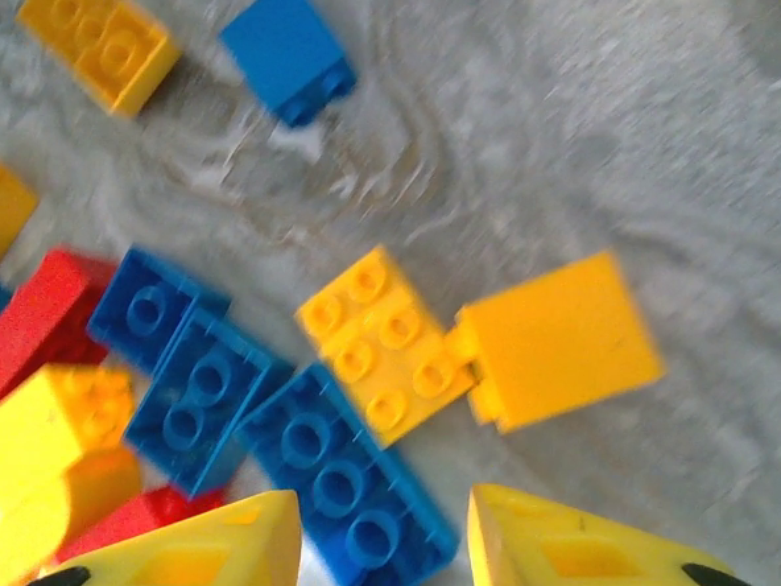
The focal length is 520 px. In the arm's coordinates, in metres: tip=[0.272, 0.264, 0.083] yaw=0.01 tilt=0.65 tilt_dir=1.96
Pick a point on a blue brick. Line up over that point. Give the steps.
Blue brick: at (381, 535)
Where the gripper would land: (443, 465)
Error right in the image ~ -0.015 m
Error up in the image ~ -0.017 m
Image right, in the arm's axes = (cos(yaw), sin(yaw)) = (cos(0.01), sin(0.01)) = (1.000, 0.010)
Image up, in the arm's axes = (-sin(yaw), cos(yaw)) = (-0.010, 1.000)
Move = error right * image right + error up * image up = -0.015 * (1.000, 0.010) + (-0.017) * (-0.010, 1.000) = (-0.015, -0.017) m
Target = tip + move = (0.272, 0.264) + (-0.015, -0.017) = (0.257, 0.247) m
Length of the move = sqrt((-0.015)**2 + (-0.017)**2) = 0.023 m
Already lined up (within 0.02 m)? 0.023 >= 0.02, so no
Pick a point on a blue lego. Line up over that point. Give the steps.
Blue lego: at (288, 53)
Where the gripper would land: (443, 465)
Error right in the image ~ -0.043 m
Error up in the image ~ 0.131 m
Image right, in the arm's axes = (cos(yaw), sin(yaw)) = (cos(0.01), sin(0.01)) = (1.000, 0.010)
Image up, in the arm's axes = (-sin(yaw), cos(yaw)) = (-0.010, 1.000)
Move = error right * image right + error up * image up = -0.043 * (1.000, 0.010) + 0.131 * (-0.010, 1.000) = (-0.044, 0.131) m
Target = tip + move = (0.272, 0.264) + (-0.044, 0.131) = (0.228, 0.395) m
Length of the move = sqrt((-0.044)**2 + 0.131**2) = 0.138 m
Already lined up (within 0.02 m)? 0.138 >= 0.02, so no
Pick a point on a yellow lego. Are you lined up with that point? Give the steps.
Yellow lego: at (367, 322)
Where the gripper would land: (443, 465)
Error right in the image ~ -0.017 m
Error up in the image ~ 0.041 m
Image right, in the arm's axes = (cos(yaw), sin(yaw)) = (cos(0.01), sin(0.01)) = (1.000, 0.010)
Image up, in the arm's axes = (-sin(yaw), cos(yaw)) = (-0.010, 1.000)
Move = error right * image right + error up * image up = -0.017 * (1.000, 0.010) + 0.041 * (-0.010, 1.000) = (-0.017, 0.041) m
Target = tip + move = (0.272, 0.264) + (-0.017, 0.041) = (0.255, 0.305) m
Length of the move = sqrt((-0.017)**2 + 0.041**2) = 0.044 m
Lined up (within 0.02 m)? 0.044 >= 0.02, so no
